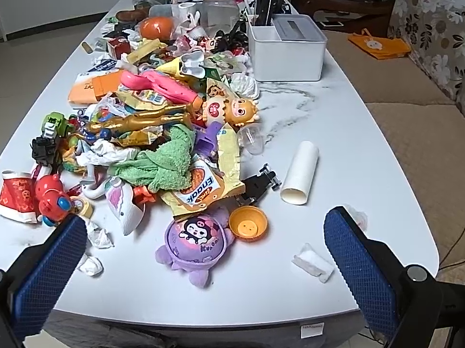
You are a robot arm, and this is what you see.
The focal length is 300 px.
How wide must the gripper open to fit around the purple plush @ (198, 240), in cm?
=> 7 cm
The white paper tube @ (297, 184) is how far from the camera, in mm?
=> 395 mm
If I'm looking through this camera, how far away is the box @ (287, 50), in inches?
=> 24 in
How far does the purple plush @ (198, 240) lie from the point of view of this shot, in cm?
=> 32 cm
